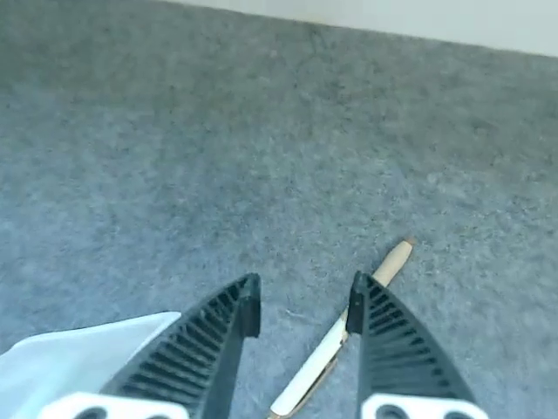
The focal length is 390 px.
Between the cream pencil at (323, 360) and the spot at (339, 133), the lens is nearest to the cream pencil at (323, 360).
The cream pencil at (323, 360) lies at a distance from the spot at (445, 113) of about 19.0 centimeters.
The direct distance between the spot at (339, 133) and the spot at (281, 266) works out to 10.9 centimeters.
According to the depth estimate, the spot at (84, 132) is 34.0 centimeters from the camera.
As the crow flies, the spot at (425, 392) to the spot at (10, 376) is 29.7 centimeters.
